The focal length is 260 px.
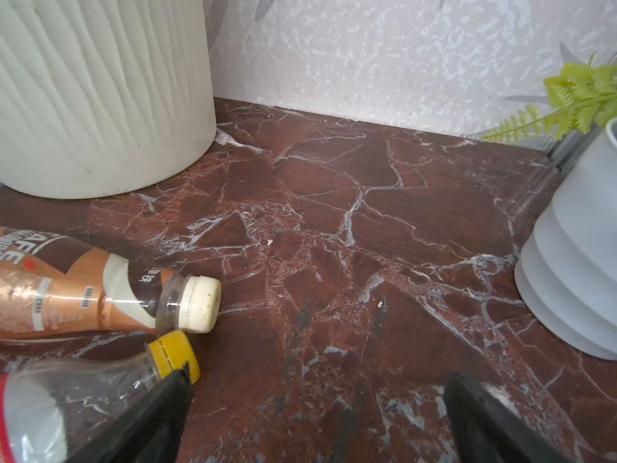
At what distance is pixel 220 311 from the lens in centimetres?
18.4

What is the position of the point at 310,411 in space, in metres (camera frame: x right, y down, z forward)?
(0.001, 0.097, 0.149)

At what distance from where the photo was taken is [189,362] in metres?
0.14

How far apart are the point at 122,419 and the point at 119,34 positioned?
0.20 metres

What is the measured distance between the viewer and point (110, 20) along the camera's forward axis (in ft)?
0.53

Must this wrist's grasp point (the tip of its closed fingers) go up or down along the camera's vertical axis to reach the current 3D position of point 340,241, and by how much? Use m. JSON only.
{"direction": "up", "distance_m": 0.043}

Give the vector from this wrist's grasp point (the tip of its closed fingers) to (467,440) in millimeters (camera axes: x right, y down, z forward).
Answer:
(49, 10, -14)

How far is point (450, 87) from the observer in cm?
37.6

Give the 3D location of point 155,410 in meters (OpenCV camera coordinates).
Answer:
(-0.044, 0.048, 0.076)

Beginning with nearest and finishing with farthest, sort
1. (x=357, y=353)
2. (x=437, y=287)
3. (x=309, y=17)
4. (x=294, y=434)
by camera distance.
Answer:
(x=294, y=434), (x=357, y=353), (x=437, y=287), (x=309, y=17)

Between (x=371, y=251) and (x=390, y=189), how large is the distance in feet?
0.30

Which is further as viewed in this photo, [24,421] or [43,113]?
[43,113]

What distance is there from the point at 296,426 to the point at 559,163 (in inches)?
17.73

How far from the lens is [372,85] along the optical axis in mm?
391

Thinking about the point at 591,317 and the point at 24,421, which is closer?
the point at 24,421

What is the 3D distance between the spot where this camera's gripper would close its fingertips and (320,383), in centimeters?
7.4

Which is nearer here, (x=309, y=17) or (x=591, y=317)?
(x=591, y=317)

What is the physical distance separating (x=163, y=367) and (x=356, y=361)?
0.11 metres

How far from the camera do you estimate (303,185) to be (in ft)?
0.91

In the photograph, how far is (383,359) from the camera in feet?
0.56

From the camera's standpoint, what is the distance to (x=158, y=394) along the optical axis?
0.262 ft

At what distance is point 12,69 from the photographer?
0.16m

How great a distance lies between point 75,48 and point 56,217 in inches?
5.26

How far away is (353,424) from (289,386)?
0.04 metres

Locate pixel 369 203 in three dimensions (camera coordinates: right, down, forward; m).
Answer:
(0.063, -0.027, 0.267)

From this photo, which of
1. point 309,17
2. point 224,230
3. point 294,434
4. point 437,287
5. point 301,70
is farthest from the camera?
point 301,70

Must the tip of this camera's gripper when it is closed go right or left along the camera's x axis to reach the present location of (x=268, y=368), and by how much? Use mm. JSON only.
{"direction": "left", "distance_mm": 26}
